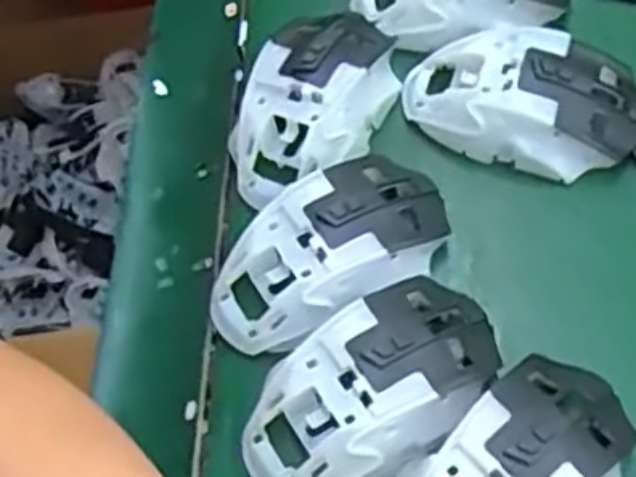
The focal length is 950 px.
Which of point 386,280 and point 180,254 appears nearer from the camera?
point 386,280

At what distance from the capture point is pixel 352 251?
1.357 ft

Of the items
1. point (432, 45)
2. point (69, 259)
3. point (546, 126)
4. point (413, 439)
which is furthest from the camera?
point (69, 259)

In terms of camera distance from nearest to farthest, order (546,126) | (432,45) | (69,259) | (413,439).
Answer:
(413,439)
(546,126)
(432,45)
(69,259)

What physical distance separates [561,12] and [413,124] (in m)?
0.10

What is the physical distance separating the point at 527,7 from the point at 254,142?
16.1 centimetres

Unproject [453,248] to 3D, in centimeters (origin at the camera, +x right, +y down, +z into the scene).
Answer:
(6.5, 0.4, 44.9)

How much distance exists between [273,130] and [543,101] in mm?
130

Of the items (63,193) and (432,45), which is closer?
(432,45)

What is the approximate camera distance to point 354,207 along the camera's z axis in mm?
421

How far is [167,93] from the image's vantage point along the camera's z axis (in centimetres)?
50.1

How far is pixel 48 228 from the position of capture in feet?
3.07

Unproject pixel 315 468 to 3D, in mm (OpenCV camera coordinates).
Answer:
(-1, 93, 386)

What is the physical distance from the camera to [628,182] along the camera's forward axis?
1.491 ft

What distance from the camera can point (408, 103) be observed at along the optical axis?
1.564ft

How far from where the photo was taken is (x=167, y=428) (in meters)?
0.46

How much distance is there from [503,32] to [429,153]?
69mm

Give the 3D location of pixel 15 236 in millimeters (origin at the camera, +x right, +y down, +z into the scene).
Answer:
(-300, -2, 947)

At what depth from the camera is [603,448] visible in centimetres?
37.7

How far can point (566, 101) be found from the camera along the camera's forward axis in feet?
1.45

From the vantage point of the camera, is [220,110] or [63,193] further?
[63,193]

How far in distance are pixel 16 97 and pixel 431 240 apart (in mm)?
754

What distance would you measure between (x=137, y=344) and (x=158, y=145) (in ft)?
0.34
